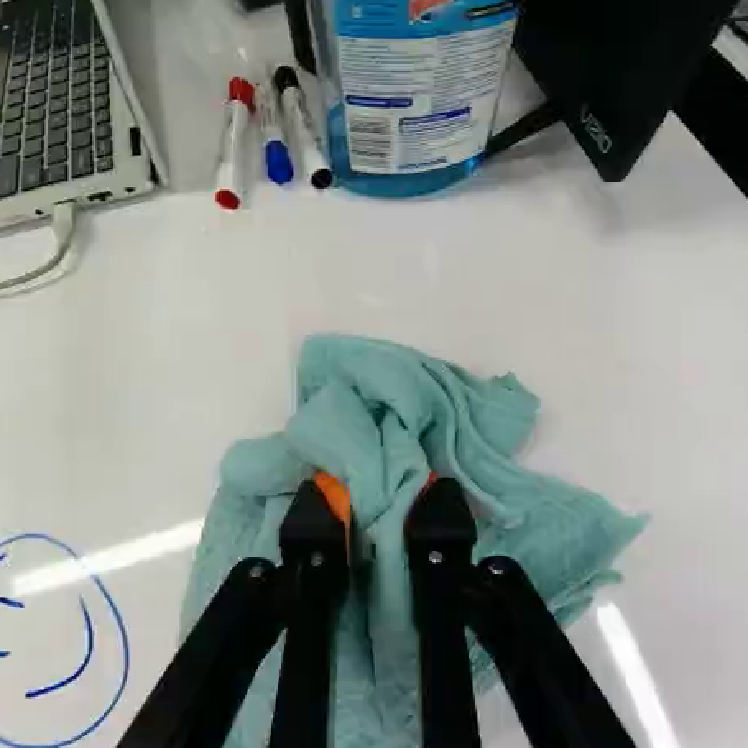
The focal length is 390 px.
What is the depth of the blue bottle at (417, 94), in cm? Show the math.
Physical size ≈ 10.4 cm
Edges: (323, 94), (500, 94)
Apparent size = 500 − 323 = 177 px
Distance from the camera = focal length × physical size / apparent size = 390 × 10.4 / 177 = 22.9 cm
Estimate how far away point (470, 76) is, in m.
0.212
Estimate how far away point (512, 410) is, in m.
0.211
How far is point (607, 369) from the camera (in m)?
0.234
